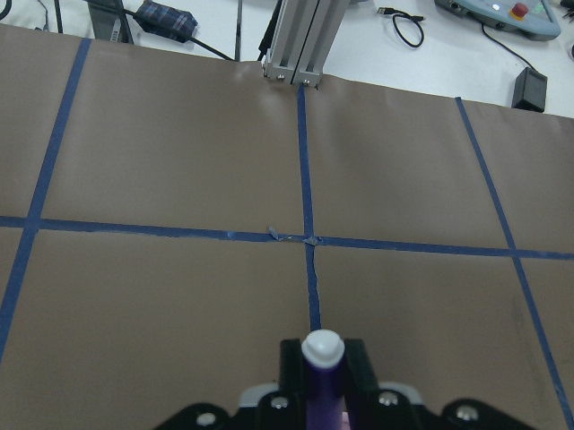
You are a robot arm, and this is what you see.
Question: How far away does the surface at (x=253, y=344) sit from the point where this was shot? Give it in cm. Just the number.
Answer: 35.0

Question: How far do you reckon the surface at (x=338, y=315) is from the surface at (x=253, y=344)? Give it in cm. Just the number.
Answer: 8.4

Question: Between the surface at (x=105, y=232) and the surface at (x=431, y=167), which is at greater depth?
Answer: surface at (x=431, y=167)

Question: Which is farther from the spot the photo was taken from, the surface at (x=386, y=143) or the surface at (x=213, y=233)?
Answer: surface at (x=386, y=143)

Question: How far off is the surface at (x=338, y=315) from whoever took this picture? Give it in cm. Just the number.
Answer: 38.2

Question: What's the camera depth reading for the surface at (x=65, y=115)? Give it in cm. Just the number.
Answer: 41.1

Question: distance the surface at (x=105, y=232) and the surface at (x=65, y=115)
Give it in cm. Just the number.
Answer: 13.8

